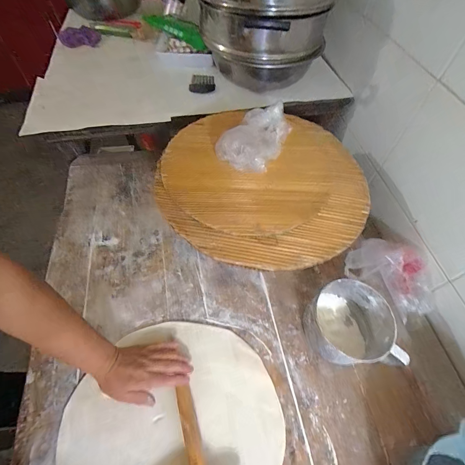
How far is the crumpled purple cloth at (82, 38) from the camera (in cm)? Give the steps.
Opposite edges: (57, 37), (101, 36)
Physical size ≈ 14.3 cm
Apparent size = √((101 − 57)² + (37 − 36)²) = 44 px
Focal length ≈ 260 px
Depth = focal length × physical size ÷ apparent size = 260 × 14.3 ÷ 44 = 84.5 cm
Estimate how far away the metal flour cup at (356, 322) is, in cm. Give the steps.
Opposite edges: (302, 321), (396, 322)
Physical size ≈ 18.3 cm
Apparent size = √((396 − 302)² + (322 − 321)²) = 94 px
Depth = focal length × physical size ÷ apparent size = 260 × 18.3 ÷ 94 = 50.6 cm
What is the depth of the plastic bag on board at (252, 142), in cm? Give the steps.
Opposite edges: (222, 160), (281, 102)
Physical size ≈ 18.0 cm
Apparent size = √((281 − 222)² + (160 − 102)²) = 83 px
Depth = focal length × physical size ÷ apparent size = 260 × 18.0 ÷ 83 = 56.4 cm
